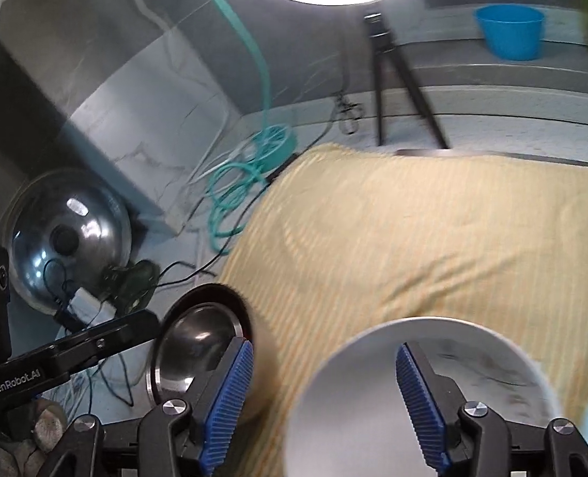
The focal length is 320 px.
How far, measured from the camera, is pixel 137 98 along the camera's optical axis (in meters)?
0.505

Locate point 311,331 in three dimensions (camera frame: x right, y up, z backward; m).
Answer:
(0.016, -0.089, -0.296)

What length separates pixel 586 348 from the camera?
156mm

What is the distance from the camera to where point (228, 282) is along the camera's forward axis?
397mm

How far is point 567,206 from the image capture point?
22.9 centimetres

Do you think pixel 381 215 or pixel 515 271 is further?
pixel 381 215

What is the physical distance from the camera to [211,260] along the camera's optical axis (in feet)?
1.631

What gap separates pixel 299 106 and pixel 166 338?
48.2cm

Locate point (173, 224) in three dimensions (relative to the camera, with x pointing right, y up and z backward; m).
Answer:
(-0.235, 0.030, -0.595)

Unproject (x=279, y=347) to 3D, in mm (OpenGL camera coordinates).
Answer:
(-15, -108, -304)

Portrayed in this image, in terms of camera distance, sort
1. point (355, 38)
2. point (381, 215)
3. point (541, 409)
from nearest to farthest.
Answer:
point (541, 409) < point (381, 215) < point (355, 38)

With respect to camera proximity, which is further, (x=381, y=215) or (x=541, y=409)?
(x=381, y=215)

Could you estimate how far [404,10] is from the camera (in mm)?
432

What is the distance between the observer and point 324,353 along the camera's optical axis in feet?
0.903

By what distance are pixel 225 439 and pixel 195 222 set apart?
1.827 ft

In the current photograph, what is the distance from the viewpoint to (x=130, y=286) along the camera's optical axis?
1.876 ft

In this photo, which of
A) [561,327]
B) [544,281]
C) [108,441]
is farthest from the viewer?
[544,281]

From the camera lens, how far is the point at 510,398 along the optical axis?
15.0 cm

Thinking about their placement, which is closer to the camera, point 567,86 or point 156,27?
point 567,86

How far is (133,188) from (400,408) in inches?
22.09

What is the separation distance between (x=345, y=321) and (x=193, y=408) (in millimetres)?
223

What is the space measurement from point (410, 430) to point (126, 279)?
1.946 ft

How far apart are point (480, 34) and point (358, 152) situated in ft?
1.026
